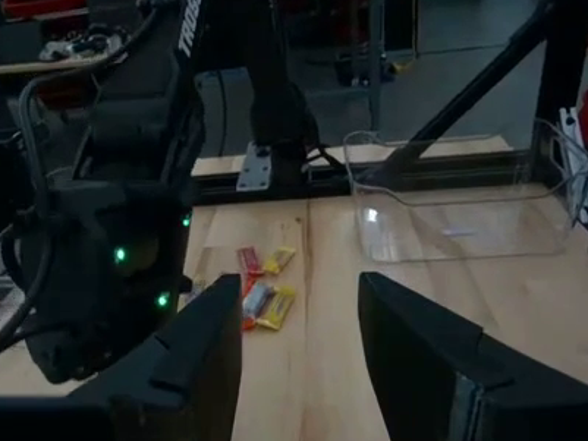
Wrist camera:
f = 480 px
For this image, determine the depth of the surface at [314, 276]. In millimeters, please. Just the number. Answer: 562
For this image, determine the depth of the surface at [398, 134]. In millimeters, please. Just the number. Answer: 2797
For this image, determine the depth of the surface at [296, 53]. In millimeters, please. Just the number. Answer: 3465
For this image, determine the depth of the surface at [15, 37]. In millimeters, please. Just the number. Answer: 2521
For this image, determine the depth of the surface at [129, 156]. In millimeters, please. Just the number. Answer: 306
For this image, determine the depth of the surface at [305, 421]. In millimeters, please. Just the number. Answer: 398
